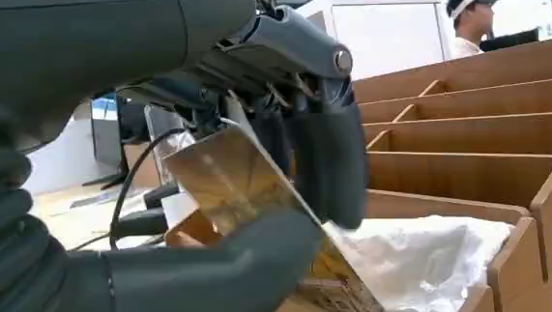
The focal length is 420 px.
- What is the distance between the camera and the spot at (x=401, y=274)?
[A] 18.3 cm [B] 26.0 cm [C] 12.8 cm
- [C] 12.8 cm
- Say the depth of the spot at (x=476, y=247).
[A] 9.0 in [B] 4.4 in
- [B] 4.4 in
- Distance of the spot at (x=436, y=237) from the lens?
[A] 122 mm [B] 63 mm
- [A] 122 mm
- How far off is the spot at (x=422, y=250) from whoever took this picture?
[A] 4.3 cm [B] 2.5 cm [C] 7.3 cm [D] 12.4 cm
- [D] 12.4 cm
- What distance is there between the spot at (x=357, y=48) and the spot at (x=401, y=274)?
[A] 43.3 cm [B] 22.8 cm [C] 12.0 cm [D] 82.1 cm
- [A] 43.3 cm
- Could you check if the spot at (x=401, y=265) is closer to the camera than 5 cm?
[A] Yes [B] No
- [B] No
